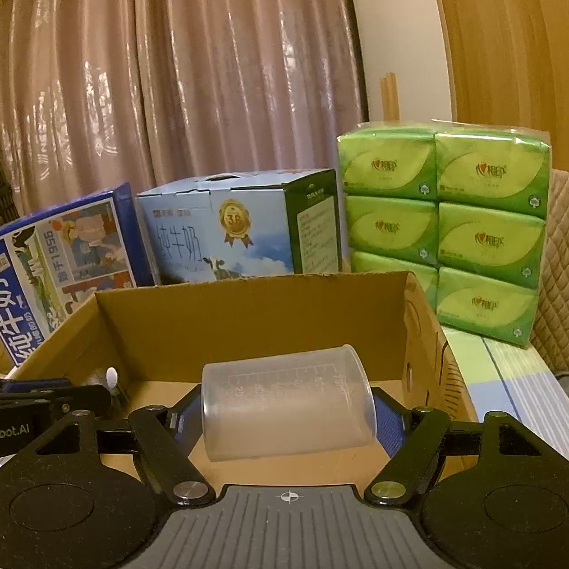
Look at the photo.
Q1. What's the distance between the cardboard box at pixel 263,222 and the frosted plastic container at pixel 303,401?
A1. roughly 26.4 centimetres

Q2. I'd like the distance from the camera to the frosted plastic container at pixel 303,401.
A2. roughly 12.1 centimetres

Q3. The cardboard box at pixel 263,222 is how far from the camera?
A3. roughly 34.9 centimetres

Q4. Estimate the actual length of the frosted plastic container at pixel 303,401.
A4. roughly 6.3 centimetres

